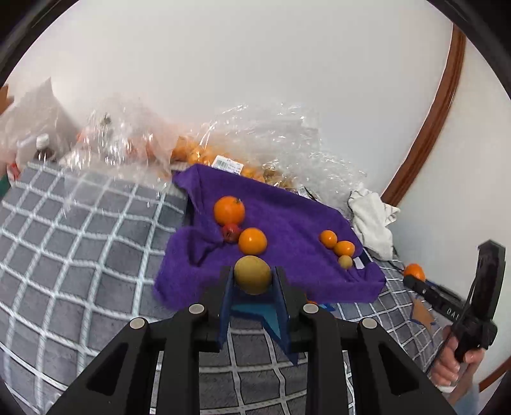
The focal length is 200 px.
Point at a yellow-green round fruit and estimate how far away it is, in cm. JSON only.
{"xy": [252, 275], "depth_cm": 11.2}
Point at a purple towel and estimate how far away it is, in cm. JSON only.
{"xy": [287, 223], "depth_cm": 34.6}
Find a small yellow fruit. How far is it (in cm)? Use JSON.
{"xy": [345, 262], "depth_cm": 30.0}
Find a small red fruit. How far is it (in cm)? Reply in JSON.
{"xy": [231, 232], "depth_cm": 23.8}
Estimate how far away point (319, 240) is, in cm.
33.9
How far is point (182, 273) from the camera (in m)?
0.152
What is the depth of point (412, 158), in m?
0.538
